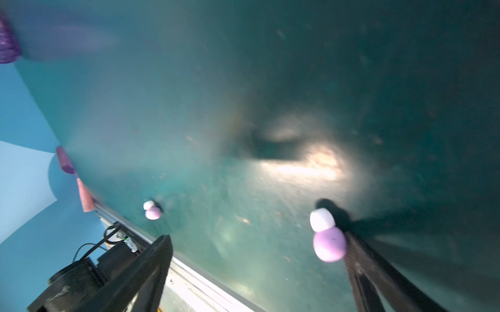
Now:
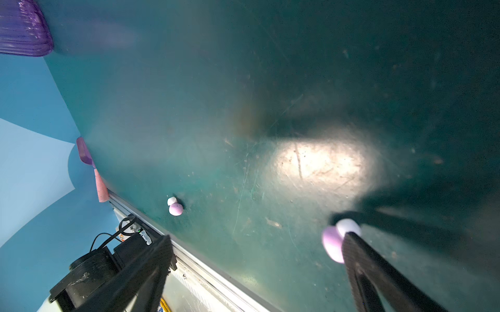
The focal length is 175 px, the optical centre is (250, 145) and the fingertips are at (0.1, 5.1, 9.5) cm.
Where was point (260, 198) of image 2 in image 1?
[227, 195]
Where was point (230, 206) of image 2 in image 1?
[202, 205]
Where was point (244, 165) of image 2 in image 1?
[210, 162]
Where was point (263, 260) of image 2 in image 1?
[239, 259]
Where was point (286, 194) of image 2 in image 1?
[249, 188]
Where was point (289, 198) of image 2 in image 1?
[252, 192]
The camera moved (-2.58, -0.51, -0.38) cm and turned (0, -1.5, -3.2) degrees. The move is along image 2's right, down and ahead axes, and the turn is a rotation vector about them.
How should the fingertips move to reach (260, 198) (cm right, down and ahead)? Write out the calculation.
In image 1: (227, 195)
Lens distortion: small
Corrected for the turn = (227, 195) rotated by (0, 1.5, 3.2) degrees = (229, 194)
Shift in x = 229 - 260 = -31 px
Pixels from centre = 229 - 250 = -21 px
Depth = (focal length * move right - pixels from centre * move ahead) / shift = (175 * (-2.58) - (-21) * (-0.38)) / (-31) = (-451.5 - 7.98) / (-31) = -459.48 / (-31) = 14.8 cm
Right of the camera ~ 0.9 cm
Down from the camera ~ 4.2 cm
From the fingertips = (right, down, depth) - fingertips = (0.9, 4.2, 14.8) - (0.1, 5.1, 9.5) = (0.8, -0.9, 5.3) cm
If I closed now, would that point be between the fingertips? no
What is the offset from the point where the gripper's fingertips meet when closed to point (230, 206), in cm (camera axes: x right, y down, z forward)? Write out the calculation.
In image 1: (202, 205)
Lens distortion: small
Corrected for the turn = (202, 205) rotated by (0, 1.5, 3.2) degrees = (204, 202)
Shift in x = 204 - 230 = -26 px
Pixels from centre = 204 - 250 = -46 px
Depth = (focal length * move right - pixels from centre * move ahead) / shift = (175 * (-2.58) - (-46) * (-0.38)) / (-26) = (-451.5 - 17.48) / (-26) = -468.98 / (-26) = 18.0 cm
Right of the camera ~ -2.1 cm
Down from the camera ~ 5.8 cm
From the fingertips = (right, down, depth) - fingertips = (-2.1, 5.8, 18.0) - (0.1, 5.1, 9.5) = (-2.2, 0.7, 8.5) cm
If I closed now, would that point be between the fingertips? no
